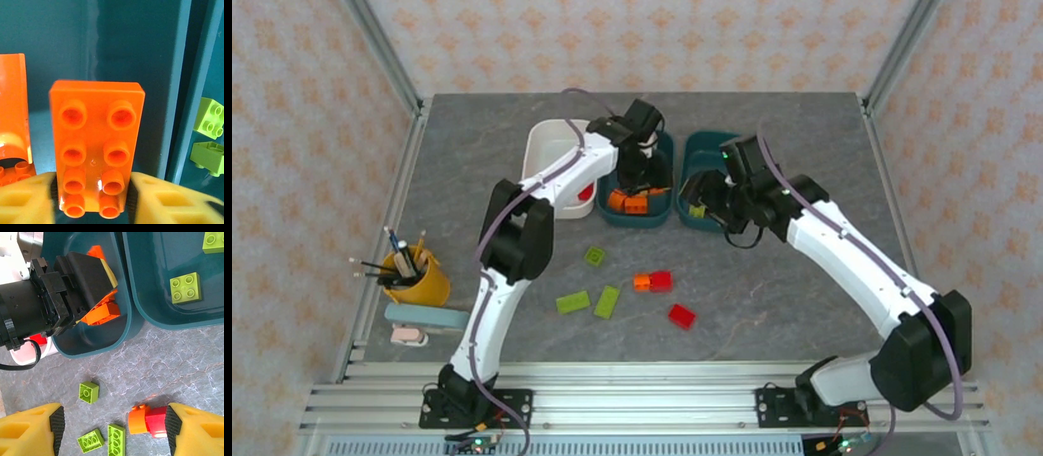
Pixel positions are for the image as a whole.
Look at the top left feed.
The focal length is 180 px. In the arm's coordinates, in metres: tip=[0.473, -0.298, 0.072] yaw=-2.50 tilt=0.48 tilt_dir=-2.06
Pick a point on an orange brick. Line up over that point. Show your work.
Orange brick: pixel (97, 145)
Where the gripper would land: (92, 180)
Gap right in the picture ~ -0.004 m
Gap up in the picture ~ 0.026 m
Picture right, in the arm's axes = (cos(yaw), sin(yaw)) = (cos(-2.50), sin(-2.50)) = (-0.801, -0.598)
Picture up, in the arm's axes = (-sin(yaw), cos(yaw)) = (0.598, -0.801)
Move = gap right * picture right + gap up * picture up = -0.004 * (-0.801, -0.598) + 0.026 * (0.598, -0.801) = (0.019, -0.018) m
Goal = tip + move = (0.473, -0.298) + (0.019, -0.018) = (0.492, -0.316) m
Length of the move = sqrt(0.019**2 + (-0.018)**2) = 0.026 m
Lined up before moving (within 0.02 m)? 0.026 >= 0.02, so no
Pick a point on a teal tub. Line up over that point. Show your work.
Teal tub: pixel (139, 46)
Where the gripper would land: (92, 180)
Gap right in the picture ~ 0.033 m
Gap up in the picture ~ 0.066 m
Picture right, in the arm's axes = (cos(yaw), sin(yaw)) = (cos(-2.50), sin(-2.50)) = (-0.801, -0.598)
Picture up, in the arm's axes = (-sin(yaw), cos(yaw)) = (0.598, -0.801)
Move = gap right * picture right + gap up * picture up = 0.033 * (-0.801, -0.598) + 0.066 * (0.598, -0.801) = (0.013, -0.073) m
Goal = tip + move = (0.473, -0.298) + (0.013, -0.073) = (0.486, -0.371) m
Length of the move = sqrt(0.013**2 + (-0.073)**2) = 0.074 m
Lined up before moving (within 0.02 m)? 0.074 >= 0.02, so no
